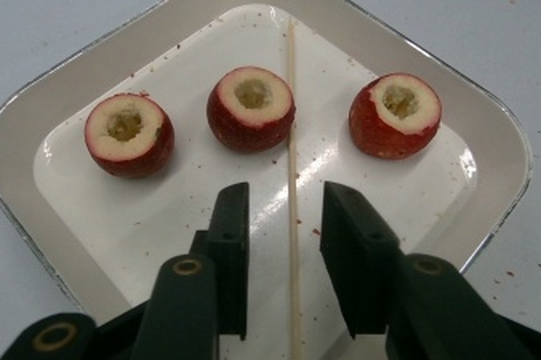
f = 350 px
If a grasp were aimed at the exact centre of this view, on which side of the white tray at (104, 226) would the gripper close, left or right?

Right.

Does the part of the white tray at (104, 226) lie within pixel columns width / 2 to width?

No.

